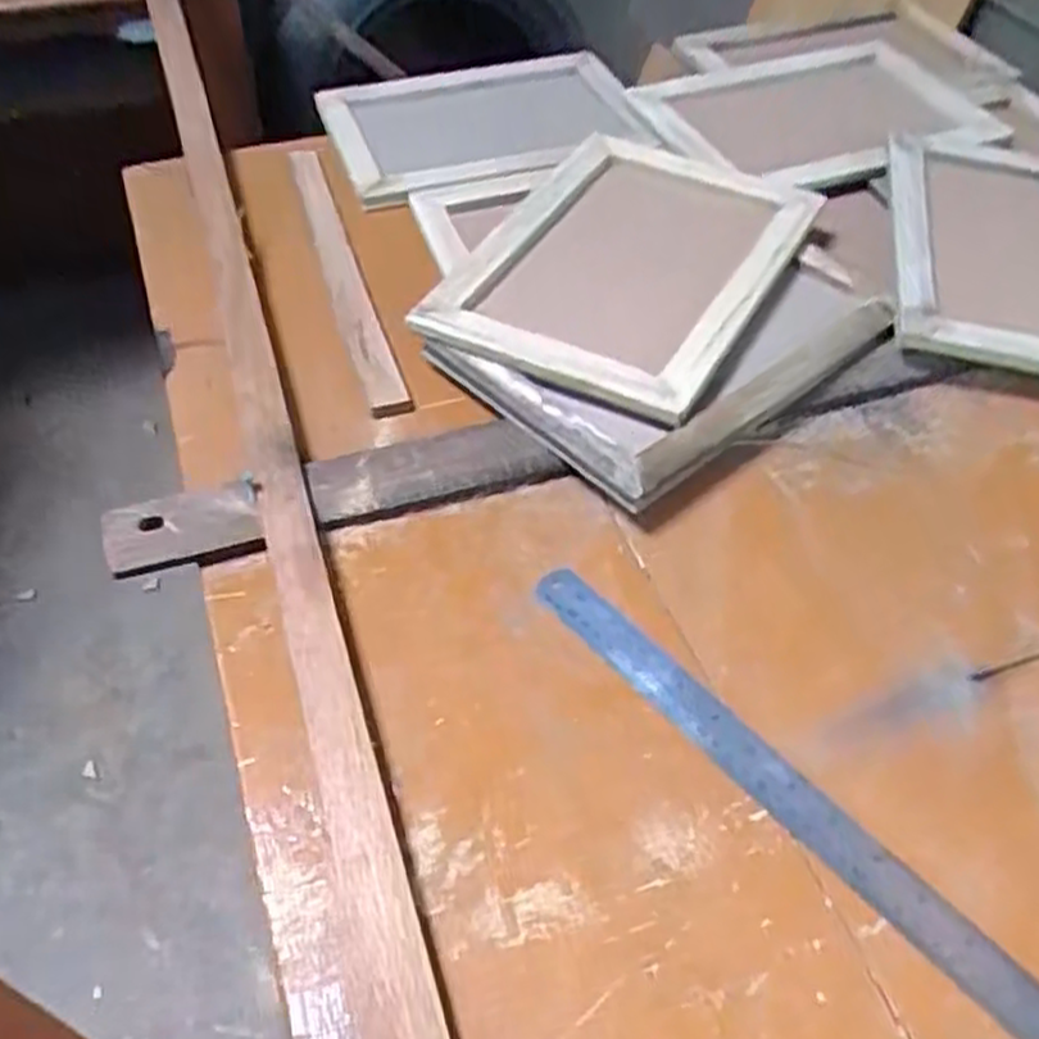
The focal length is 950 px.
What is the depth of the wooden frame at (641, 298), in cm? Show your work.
Endpoints: (407, 321), (823, 200)
Real size ~ 33.6 cm
Size in pixels = sqrt((823 - 407)**2 + (321 - 200)**2) = 433 px
Distance = focal length * real size / size in pixels = 950 * 33.6 / 433 = 73.7 cm
